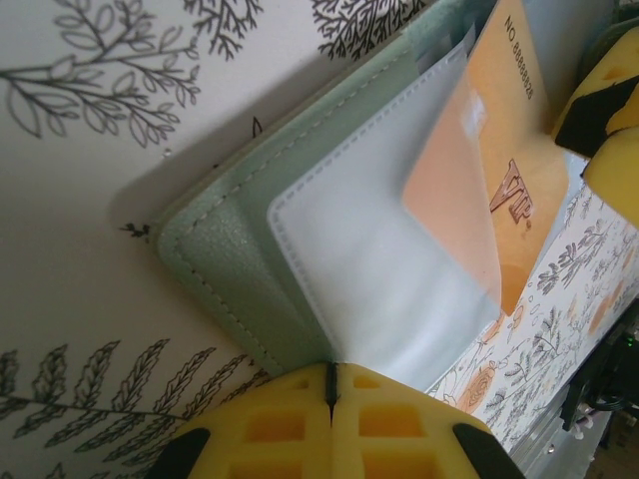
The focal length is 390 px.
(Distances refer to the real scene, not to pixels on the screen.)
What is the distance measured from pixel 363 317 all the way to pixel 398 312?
1.3 cm

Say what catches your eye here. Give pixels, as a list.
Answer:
- clear pocket [369, 259]

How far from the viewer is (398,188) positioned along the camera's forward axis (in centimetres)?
8.5

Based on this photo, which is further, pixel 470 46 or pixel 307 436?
pixel 470 46

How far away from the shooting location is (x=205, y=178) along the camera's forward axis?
0.201ft

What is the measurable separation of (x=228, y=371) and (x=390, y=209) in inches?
1.89

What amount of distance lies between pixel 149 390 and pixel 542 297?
0.20m

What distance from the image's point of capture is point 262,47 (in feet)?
0.20

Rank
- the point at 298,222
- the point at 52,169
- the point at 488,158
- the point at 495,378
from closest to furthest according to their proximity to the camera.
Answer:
1. the point at 52,169
2. the point at 298,222
3. the point at 488,158
4. the point at 495,378

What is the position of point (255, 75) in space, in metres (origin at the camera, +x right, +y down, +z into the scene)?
(-0.011, -0.026, 0.061)

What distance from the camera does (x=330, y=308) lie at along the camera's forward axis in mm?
83

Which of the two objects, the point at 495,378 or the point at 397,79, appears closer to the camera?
the point at 397,79

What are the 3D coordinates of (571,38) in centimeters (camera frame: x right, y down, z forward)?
(7.3, -6.0, 11.4)

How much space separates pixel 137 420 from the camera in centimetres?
6.8

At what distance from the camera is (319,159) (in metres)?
0.07

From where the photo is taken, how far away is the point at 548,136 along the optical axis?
113mm

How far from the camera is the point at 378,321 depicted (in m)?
0.10

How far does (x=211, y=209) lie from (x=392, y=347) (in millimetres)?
66
